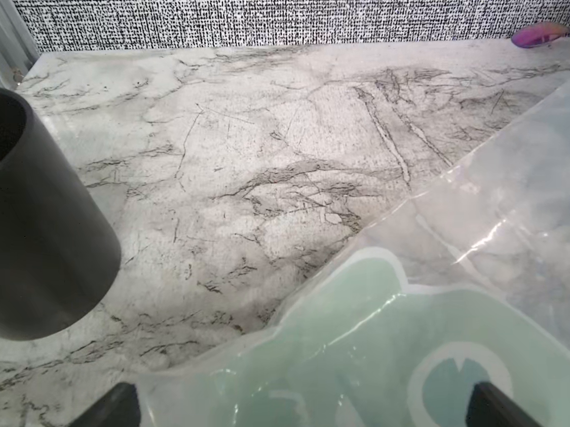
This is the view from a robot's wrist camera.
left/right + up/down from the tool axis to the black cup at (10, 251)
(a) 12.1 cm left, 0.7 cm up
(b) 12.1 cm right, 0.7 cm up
a
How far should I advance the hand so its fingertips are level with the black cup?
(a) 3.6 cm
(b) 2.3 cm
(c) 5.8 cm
c
